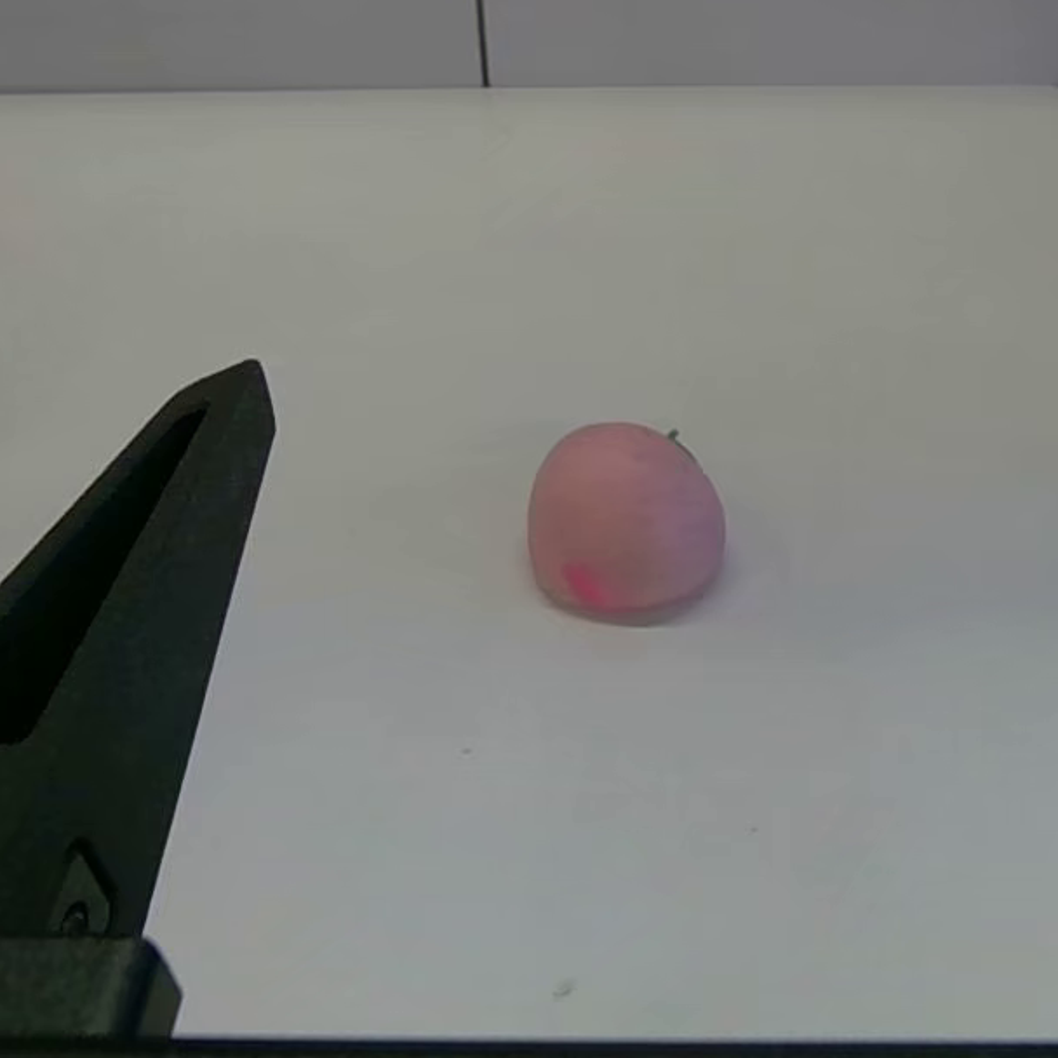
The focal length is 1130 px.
Q: How much jaw opening does the peach require (cm)? Number only.
A: 6.1
